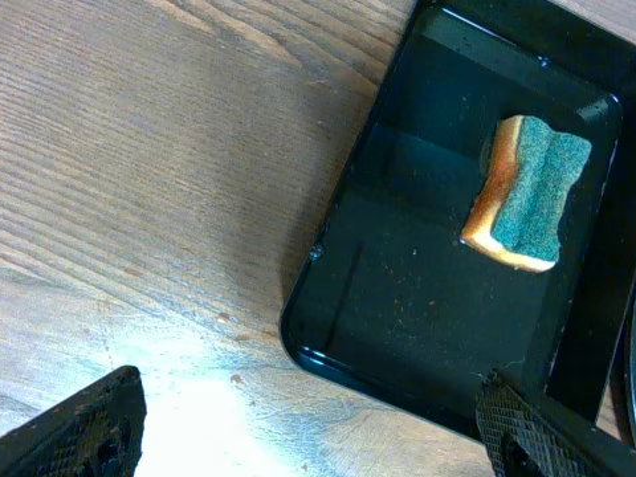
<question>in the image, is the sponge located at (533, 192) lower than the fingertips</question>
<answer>Nope</answer>
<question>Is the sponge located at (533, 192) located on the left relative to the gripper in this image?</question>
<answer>Nope</answer>
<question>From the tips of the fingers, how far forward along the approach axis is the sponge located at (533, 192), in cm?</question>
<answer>About 17.9 centimeters</answer>
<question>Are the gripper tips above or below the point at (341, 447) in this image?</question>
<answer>Above</answer>
